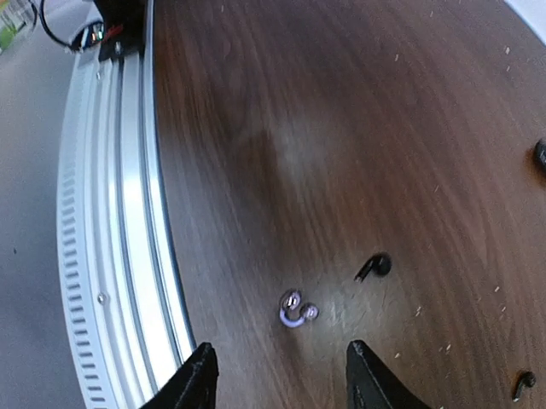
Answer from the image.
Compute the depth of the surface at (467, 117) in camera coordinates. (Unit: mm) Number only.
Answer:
268
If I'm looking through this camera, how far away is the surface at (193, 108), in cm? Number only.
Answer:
27.5
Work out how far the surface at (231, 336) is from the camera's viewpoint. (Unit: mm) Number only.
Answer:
208
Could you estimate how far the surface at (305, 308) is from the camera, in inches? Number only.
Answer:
8.4
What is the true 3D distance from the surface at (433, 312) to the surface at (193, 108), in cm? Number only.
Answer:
29.5
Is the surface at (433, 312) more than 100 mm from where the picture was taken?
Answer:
Yes
